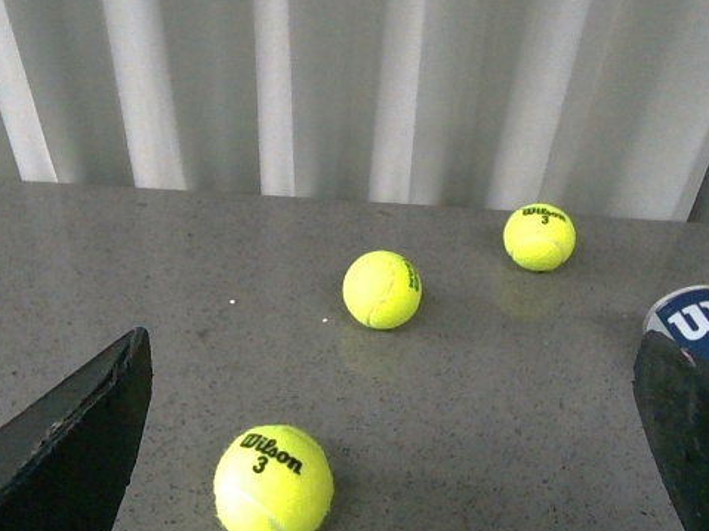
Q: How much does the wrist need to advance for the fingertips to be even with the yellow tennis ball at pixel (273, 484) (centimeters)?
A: 13.2 cm in the pointing direction.
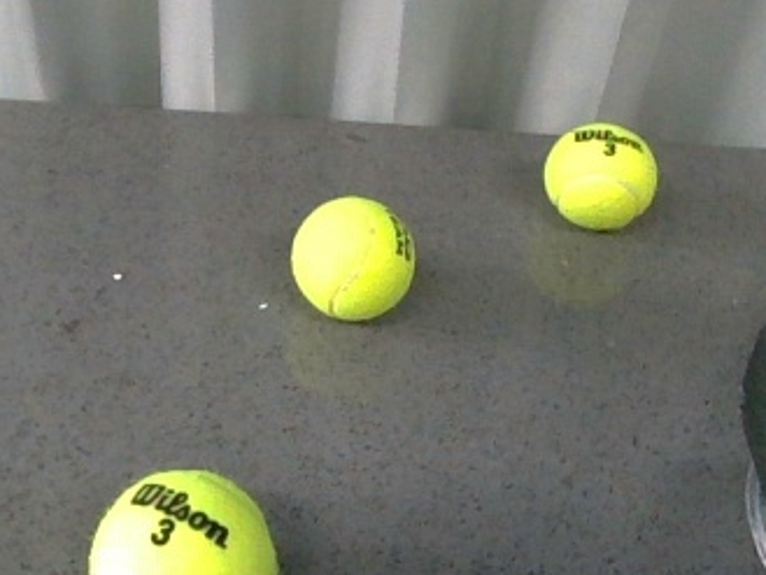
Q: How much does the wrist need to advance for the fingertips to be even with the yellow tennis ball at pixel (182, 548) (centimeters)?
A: 13.8 cm in the pointing direction.
